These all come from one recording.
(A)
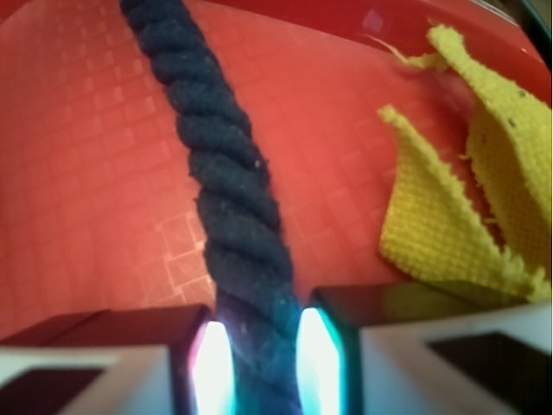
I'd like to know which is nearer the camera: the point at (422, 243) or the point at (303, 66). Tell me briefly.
the point at (422, 243)

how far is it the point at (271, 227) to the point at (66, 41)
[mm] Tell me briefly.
97 millimeters

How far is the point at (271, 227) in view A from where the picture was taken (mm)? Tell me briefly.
It's 73 millimeters away.

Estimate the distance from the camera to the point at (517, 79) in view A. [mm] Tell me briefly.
I'd estimate 83 millimeters.

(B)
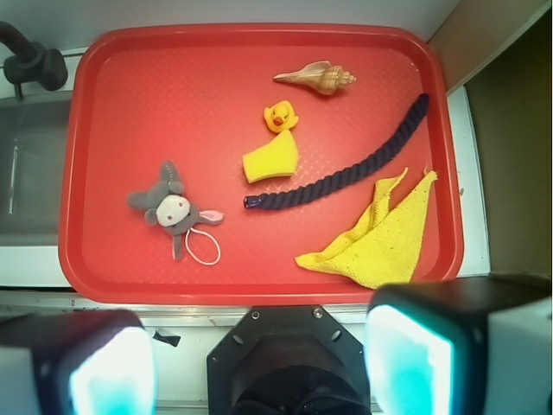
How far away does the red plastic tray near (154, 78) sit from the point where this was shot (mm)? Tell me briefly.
Depth: 315 millimeters.

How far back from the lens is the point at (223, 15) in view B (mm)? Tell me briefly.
Estimated at 302 millimeters.

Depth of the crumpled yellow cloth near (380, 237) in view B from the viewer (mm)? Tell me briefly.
Close to 279 millimeters.

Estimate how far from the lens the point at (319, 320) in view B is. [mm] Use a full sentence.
The camera is 274 millimeters from the point at (319, 320) in view B.

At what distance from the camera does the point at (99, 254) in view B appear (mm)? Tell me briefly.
Approximately 294 millimeters.

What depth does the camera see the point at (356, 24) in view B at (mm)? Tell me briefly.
Its depth is about 314 millimeters.

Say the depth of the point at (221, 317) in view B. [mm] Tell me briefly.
I'd say 291 millimeters.

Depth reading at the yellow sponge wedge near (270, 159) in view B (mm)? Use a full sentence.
The yellow sponge wedge near (270, 159) in view B sits about 276 millimeters away.

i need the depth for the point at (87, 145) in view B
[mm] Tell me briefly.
It's 304 millimeters away.

